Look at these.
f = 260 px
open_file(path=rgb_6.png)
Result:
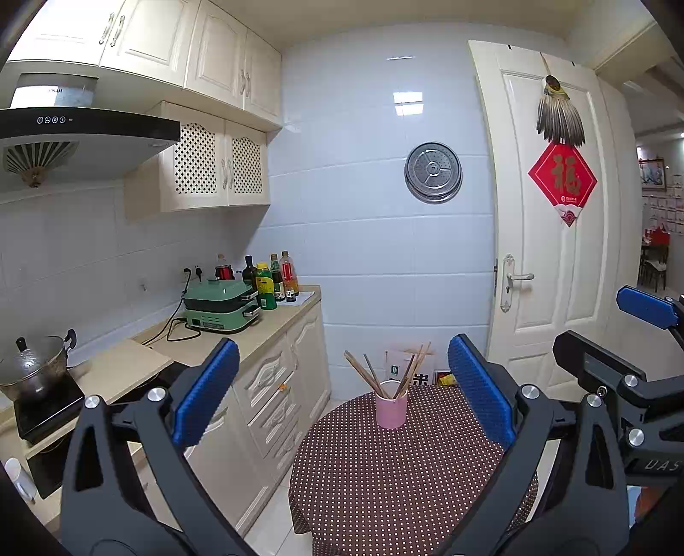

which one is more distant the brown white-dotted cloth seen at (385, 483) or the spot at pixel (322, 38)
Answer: The spot at pixel (322, 38)
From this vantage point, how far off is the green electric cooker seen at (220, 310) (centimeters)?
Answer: 95.7 centimetres
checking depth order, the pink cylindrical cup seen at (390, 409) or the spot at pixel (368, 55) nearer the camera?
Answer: The pink cylindrical cup seen at (390, 409)
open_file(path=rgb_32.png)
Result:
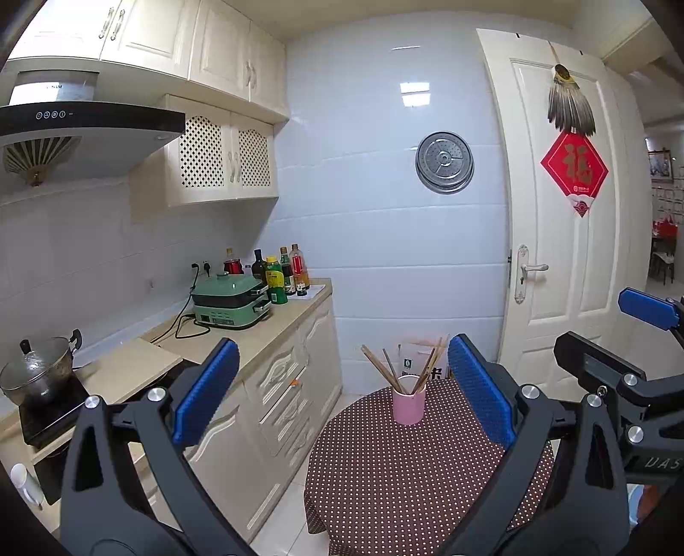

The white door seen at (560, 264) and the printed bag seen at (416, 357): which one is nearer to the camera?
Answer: The white door
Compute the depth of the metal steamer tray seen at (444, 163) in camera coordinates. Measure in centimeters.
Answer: 109.8 centimetres
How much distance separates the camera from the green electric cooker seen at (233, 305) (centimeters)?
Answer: 95.2 centimetres
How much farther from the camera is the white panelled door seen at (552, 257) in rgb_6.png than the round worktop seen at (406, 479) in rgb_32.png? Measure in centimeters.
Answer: 49.2 centimetres
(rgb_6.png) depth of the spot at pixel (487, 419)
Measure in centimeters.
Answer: 6.9 centimetres
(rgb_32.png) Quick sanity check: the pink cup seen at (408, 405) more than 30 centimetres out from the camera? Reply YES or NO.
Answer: YES
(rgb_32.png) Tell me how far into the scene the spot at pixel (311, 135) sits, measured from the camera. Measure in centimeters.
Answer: 126.5 centimetres
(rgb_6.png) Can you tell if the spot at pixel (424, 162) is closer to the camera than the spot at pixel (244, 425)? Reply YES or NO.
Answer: NO
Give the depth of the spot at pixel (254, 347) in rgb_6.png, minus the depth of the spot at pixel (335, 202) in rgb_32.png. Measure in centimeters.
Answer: -44.5 centimetres
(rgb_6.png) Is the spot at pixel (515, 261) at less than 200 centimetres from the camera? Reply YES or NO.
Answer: YES
